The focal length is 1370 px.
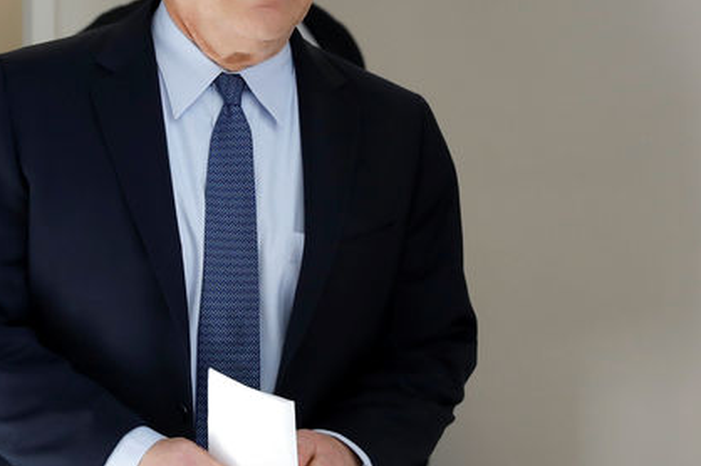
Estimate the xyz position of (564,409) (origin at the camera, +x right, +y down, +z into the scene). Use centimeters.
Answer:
(43, 36, 283)

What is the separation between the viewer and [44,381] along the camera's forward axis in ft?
4.90

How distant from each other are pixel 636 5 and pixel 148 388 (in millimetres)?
1574

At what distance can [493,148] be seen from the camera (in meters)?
2.82

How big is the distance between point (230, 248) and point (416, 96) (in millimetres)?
397

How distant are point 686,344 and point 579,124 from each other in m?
0.49

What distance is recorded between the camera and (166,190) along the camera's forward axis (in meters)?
1.57

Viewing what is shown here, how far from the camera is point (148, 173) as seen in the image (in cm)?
158

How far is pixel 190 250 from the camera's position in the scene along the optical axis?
1.61 m

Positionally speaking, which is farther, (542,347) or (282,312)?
(542,347)

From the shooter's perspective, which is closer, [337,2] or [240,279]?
[240,279]

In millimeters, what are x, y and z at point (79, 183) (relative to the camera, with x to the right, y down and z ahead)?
(-315, -57, 1574)

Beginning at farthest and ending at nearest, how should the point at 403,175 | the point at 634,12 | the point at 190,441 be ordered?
the point at 634,12 > the point at 403,175 > the point at 190,441

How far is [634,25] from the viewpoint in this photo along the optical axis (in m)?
2.78

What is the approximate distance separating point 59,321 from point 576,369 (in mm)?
1485

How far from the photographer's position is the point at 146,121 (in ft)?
5.26

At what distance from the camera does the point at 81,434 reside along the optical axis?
1460mm

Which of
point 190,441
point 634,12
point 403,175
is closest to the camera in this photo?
point 190,441

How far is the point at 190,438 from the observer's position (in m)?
1.58

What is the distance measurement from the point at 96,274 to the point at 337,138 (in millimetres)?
341

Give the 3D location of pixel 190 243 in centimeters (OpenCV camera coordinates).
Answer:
(-19, 1, 161)

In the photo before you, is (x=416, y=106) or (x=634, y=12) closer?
(x=416, y=106)

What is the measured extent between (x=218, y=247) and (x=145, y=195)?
0.35 ft
